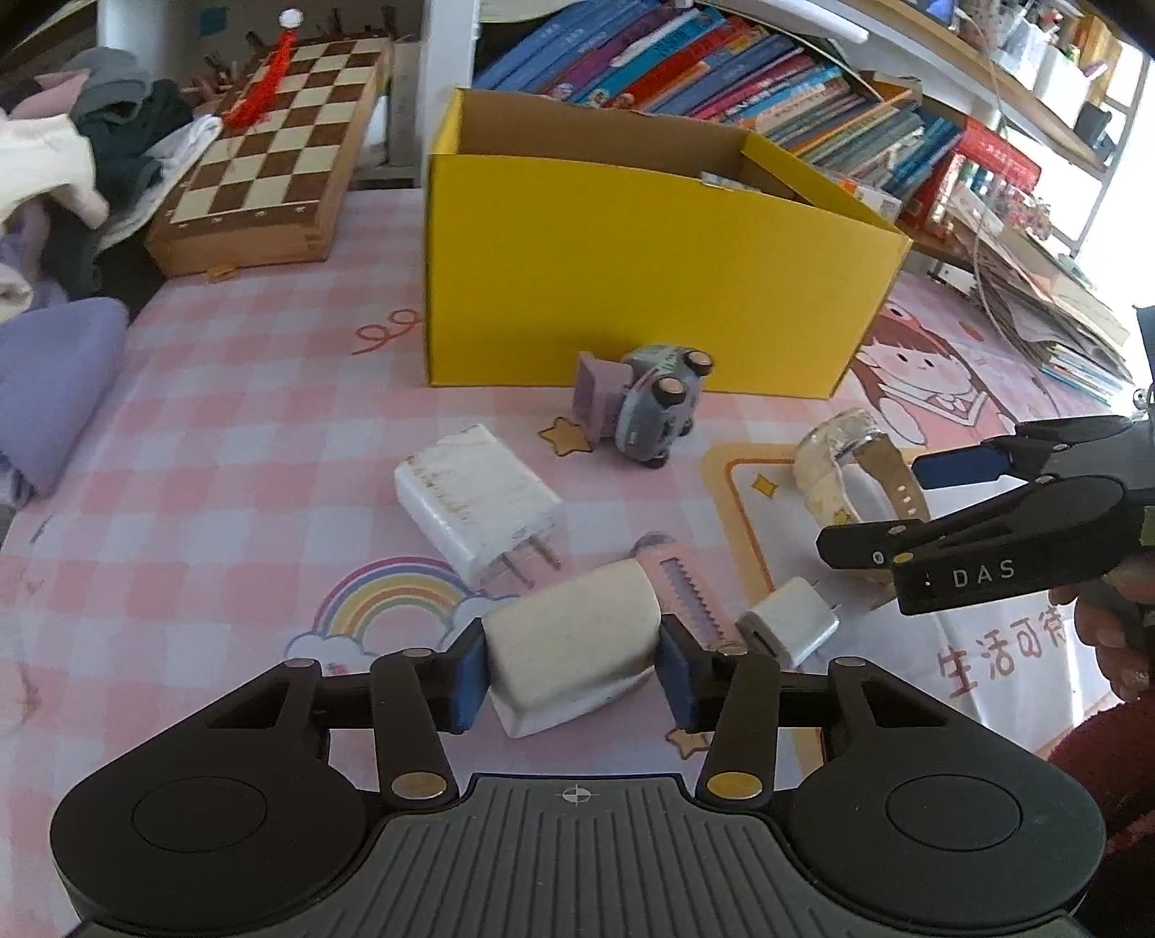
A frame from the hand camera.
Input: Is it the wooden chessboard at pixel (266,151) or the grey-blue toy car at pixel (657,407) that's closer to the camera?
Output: Closer: the grey-blue toy car
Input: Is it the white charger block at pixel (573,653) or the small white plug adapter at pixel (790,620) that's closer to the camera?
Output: Closer: the white charger block
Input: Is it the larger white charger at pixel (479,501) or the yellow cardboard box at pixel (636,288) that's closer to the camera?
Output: Closer: the larger white charger
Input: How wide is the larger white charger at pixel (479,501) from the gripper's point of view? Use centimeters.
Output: I'd estimate 4.4 centimeters.
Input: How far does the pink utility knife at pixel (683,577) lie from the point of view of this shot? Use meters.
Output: Somewhere near 0.191 meters.
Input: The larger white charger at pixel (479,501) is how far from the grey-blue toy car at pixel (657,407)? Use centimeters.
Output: It comes to 8.3 centimeters.
